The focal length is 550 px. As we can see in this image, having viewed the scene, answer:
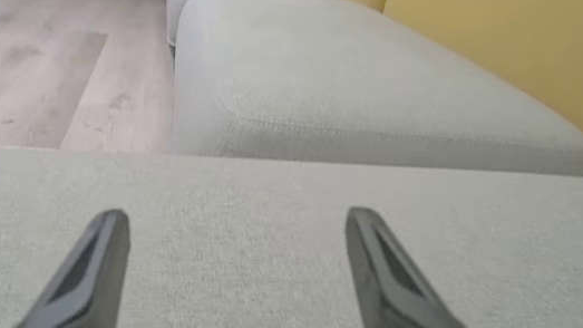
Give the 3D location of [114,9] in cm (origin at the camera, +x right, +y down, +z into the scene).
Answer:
(-91.6, -80.1, 274.7)

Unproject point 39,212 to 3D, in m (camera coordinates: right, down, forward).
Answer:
(-0.148, 0.028, 0.305)

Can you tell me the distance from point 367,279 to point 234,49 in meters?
0.806

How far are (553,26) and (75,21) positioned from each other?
2.041 meters

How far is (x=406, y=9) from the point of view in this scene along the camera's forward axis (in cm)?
154.1

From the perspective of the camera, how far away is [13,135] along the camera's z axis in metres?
1.246

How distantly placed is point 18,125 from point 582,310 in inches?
51.64

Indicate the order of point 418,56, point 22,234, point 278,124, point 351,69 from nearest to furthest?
point 22,234 → point 278,124 → point 351,69 → point 418,56

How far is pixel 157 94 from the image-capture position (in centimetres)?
166.8

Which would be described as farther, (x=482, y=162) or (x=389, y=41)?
(x=389, y=41)

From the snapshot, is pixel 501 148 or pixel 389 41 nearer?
pixel 501 148

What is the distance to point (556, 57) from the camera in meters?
0.960

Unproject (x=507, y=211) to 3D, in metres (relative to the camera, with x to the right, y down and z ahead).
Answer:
(0.157, 0.035, 0.412)

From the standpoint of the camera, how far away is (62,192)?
0.335 metres

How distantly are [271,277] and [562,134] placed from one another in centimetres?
63.0

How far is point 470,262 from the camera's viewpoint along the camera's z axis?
32.6 centimetres

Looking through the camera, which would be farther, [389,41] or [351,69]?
[389,41]

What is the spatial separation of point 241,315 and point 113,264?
0.171 metres

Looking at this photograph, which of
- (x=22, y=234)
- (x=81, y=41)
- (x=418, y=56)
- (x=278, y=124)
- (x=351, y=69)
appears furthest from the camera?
(x=81, y=41)

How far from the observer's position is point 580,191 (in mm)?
490

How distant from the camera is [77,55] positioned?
6.246 feet

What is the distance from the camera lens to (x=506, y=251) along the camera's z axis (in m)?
0.347

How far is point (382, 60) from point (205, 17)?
1.464ft
